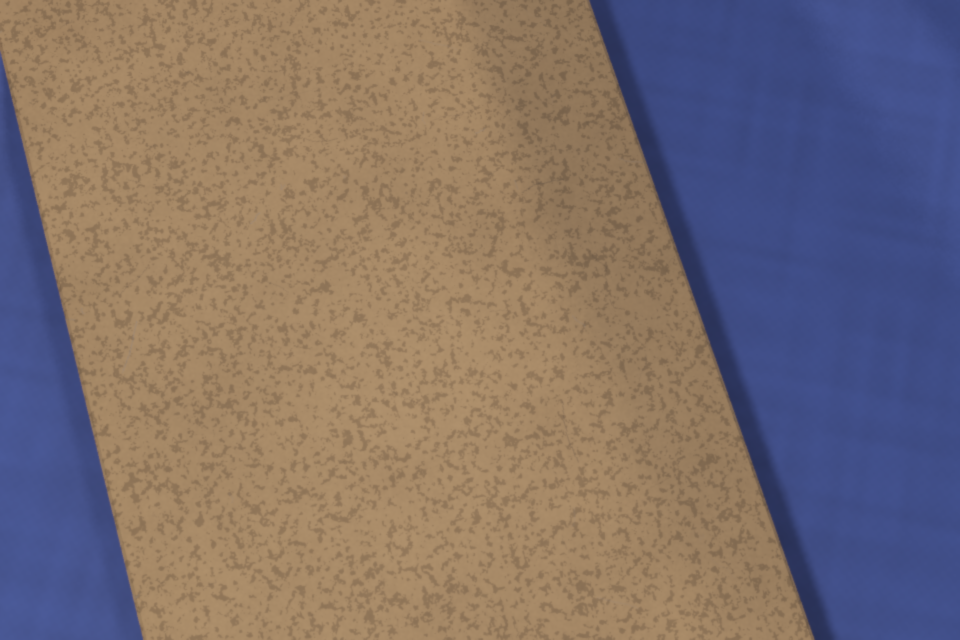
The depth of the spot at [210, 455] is 33 centimeters.
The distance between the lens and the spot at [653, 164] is 37 centimeters.
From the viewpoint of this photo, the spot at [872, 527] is 35 centimeters away.
